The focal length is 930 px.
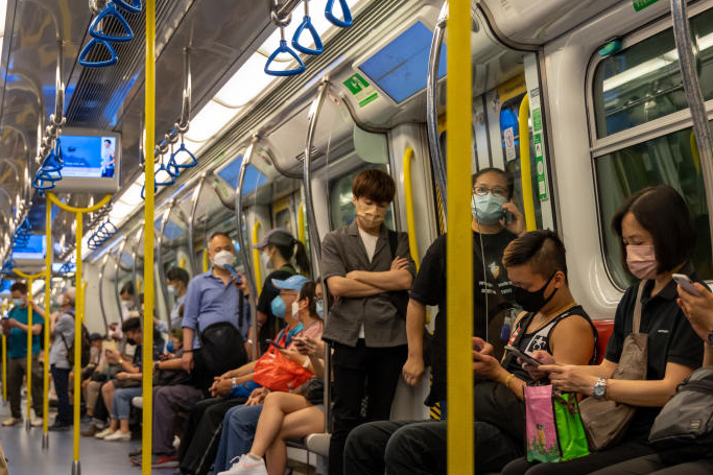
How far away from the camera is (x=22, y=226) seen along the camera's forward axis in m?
14.2

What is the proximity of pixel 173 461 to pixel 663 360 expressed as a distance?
231 inches

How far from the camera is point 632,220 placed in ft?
9.52

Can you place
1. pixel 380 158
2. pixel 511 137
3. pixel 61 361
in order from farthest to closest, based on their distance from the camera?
pixel 61 361 → pixel 380 158 → pixel 511 137

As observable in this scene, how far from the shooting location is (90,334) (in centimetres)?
1488

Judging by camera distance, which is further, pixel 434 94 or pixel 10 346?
pixel 10 346

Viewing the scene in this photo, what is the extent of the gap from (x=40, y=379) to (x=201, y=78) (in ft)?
22.9

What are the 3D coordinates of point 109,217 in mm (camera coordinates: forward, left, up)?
(14233, 3732, 295)

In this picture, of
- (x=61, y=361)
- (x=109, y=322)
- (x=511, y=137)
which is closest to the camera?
(x=511, y=137)

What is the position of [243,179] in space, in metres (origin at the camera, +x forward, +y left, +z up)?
(7.21, 0.87, 0.45)

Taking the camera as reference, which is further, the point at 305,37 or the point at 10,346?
the point at 10,346

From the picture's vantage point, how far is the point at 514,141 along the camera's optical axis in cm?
447

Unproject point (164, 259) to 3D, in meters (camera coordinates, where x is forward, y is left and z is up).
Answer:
(10.75, 2.20, -0.25)

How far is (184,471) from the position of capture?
238 inches

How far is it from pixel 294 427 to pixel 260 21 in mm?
2543

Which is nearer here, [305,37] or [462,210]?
[462,210]

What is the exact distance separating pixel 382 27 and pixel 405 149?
69 centimetres

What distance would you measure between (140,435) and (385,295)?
239 inches

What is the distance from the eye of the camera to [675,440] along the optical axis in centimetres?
253

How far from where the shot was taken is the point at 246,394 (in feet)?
20.3

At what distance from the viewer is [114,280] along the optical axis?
51.5ft

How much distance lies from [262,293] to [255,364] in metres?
0.68

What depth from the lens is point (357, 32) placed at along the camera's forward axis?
5.92m
